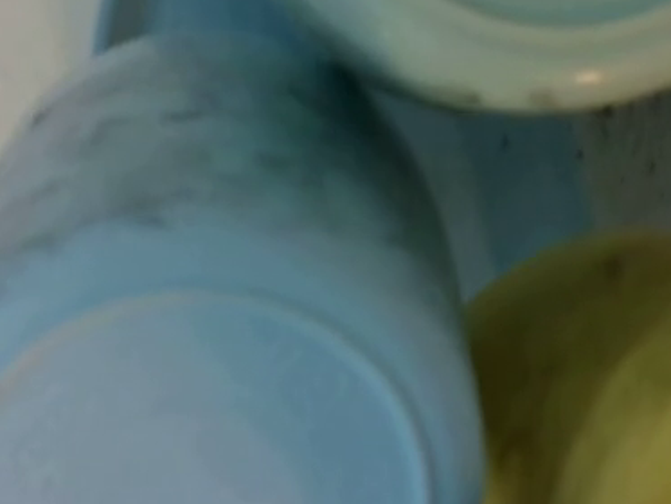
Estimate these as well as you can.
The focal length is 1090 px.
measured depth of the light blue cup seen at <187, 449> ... 4.0 in
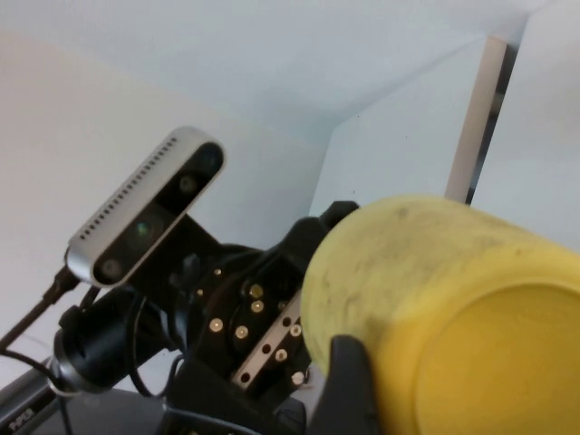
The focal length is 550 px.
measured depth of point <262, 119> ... 54.4 in
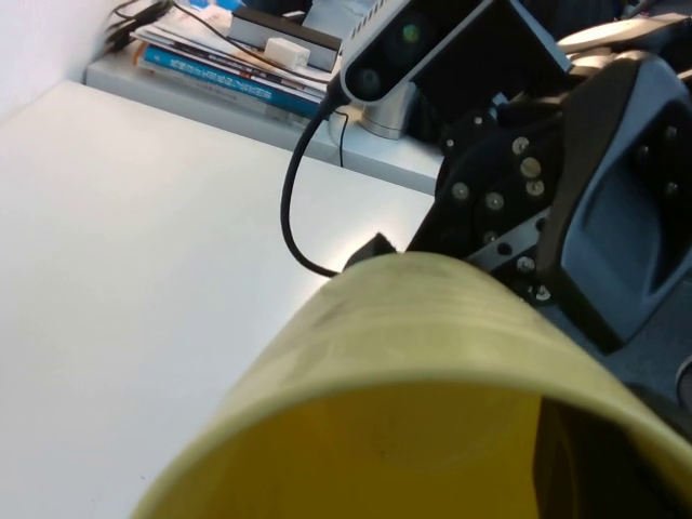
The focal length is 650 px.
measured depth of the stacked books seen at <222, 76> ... 39.2 in
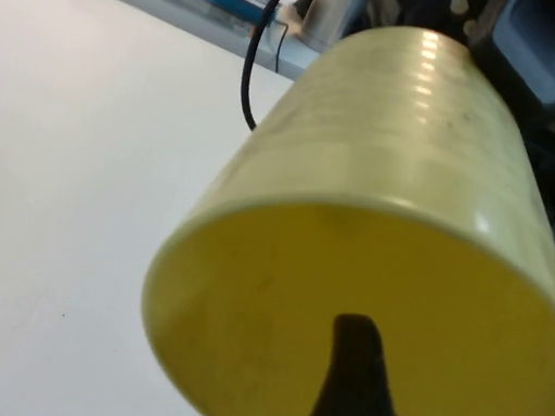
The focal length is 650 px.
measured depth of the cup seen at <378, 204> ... 3.9 in
